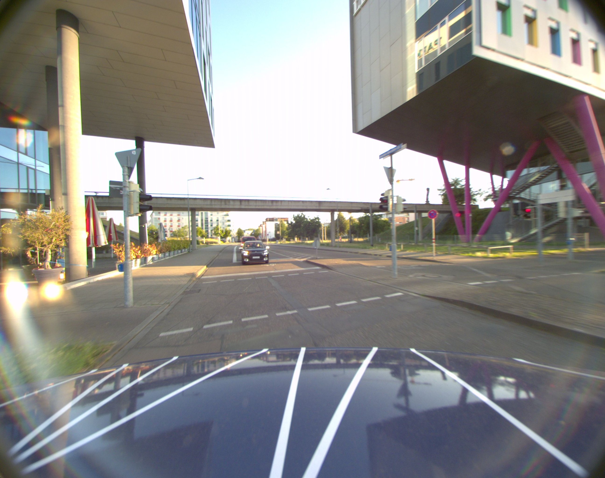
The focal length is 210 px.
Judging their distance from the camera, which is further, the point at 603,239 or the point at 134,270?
the point at 603,239

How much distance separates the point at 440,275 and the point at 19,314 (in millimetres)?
12353

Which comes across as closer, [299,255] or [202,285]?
[202,285]

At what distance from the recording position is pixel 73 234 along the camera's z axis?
27.4 feet

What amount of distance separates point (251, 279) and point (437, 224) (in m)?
51.1

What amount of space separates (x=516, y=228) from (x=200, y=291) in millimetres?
42618

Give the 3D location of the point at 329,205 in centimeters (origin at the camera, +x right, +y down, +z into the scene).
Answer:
(398, -555, 3295)

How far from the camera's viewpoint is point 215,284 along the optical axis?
836cm

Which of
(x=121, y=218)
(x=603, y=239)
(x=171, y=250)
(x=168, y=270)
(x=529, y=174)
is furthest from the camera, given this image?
(x=529, y=174)

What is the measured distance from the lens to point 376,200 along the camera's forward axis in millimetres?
35751

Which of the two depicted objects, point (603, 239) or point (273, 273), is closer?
point (273, 273)

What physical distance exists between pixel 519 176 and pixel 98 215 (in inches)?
1681

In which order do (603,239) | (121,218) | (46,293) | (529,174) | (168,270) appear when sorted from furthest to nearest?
(529,174)
(603,239)
(168,270)
(46,293)
(121,218)

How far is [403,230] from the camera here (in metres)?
53.5

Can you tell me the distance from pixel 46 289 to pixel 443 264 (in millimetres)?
18229

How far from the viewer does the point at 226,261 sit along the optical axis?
16046 mm

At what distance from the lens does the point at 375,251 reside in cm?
2245

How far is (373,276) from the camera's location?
319 inches

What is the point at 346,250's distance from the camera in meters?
25.6

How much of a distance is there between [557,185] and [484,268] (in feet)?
108

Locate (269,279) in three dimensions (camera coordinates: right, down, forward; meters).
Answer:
(-1.44, 1.63, 8.99)

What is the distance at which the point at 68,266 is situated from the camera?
8271 mm

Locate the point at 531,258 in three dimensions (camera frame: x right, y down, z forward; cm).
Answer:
(1452, 106, 1351)
